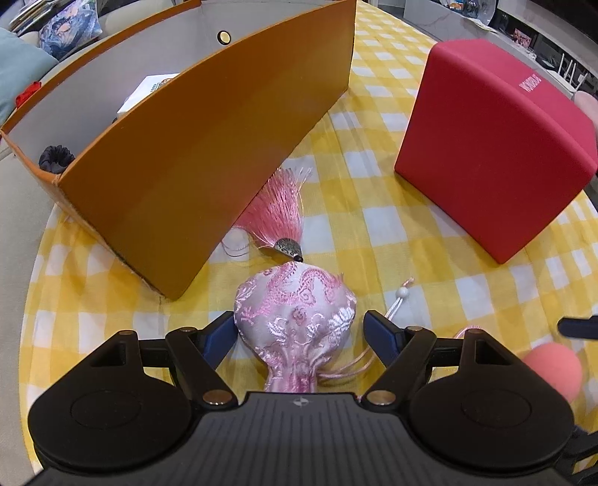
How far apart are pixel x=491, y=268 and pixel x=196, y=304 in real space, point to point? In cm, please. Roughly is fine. 20 cm.
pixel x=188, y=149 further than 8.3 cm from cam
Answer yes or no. Yes.
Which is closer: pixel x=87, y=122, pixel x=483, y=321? Pixel x=483, y=321.
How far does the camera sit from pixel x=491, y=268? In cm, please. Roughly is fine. 17 cm.
